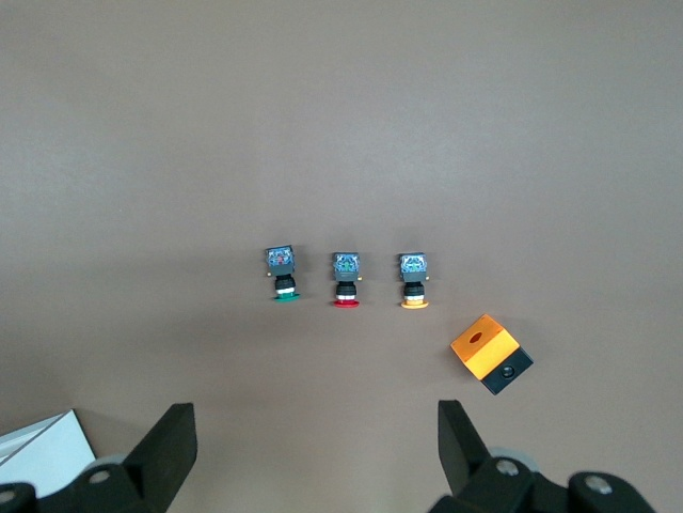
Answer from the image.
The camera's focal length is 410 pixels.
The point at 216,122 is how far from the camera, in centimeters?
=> 57.5 cm
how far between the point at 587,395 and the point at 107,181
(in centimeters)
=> 79.1 cm
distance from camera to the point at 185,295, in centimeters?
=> 61.2 cm
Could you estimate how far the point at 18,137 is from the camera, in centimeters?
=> 57.6 cm
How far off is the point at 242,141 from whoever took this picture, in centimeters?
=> 57.9 cm
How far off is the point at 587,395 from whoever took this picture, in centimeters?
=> 64.0 cm
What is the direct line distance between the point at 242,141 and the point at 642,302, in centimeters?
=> 63.7 cm
